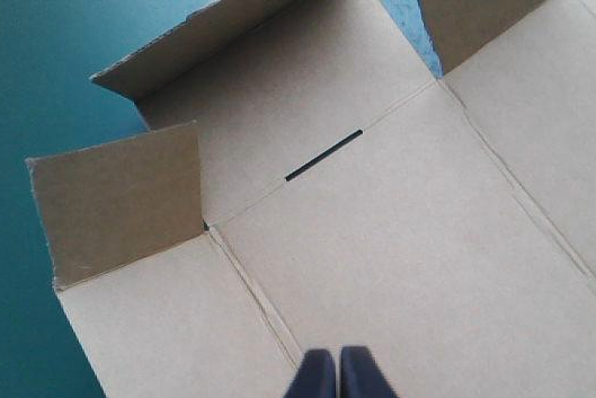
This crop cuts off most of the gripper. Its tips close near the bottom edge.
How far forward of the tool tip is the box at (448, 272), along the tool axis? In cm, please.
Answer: 21.0cm
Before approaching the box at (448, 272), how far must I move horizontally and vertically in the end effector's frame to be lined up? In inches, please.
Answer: 2.8in to the right, 2.6in down
